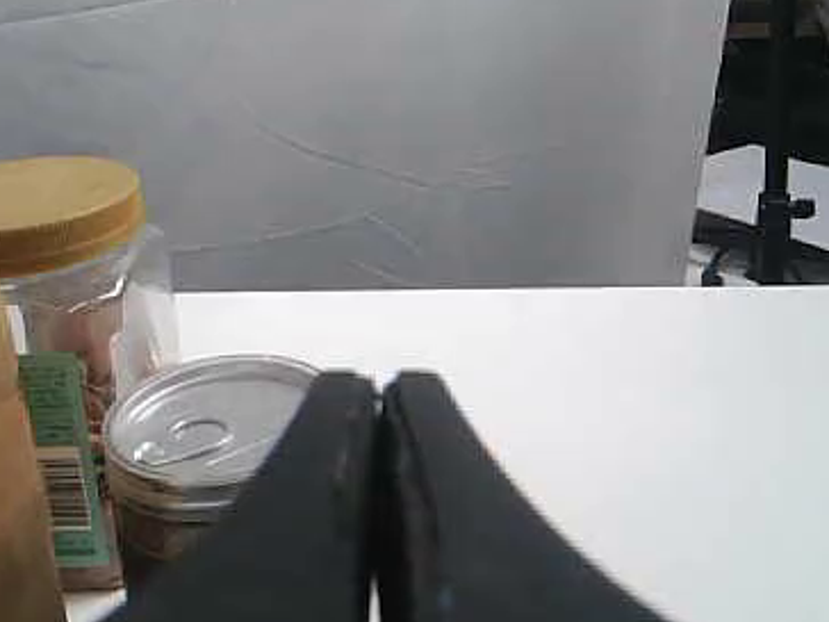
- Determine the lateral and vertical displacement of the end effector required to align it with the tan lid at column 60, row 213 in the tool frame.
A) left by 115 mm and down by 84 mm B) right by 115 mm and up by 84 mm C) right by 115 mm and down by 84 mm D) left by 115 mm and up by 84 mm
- A) left by 115 mm and down by 84 mm
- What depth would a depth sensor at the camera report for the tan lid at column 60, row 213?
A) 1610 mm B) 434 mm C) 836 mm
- B) 434 mm
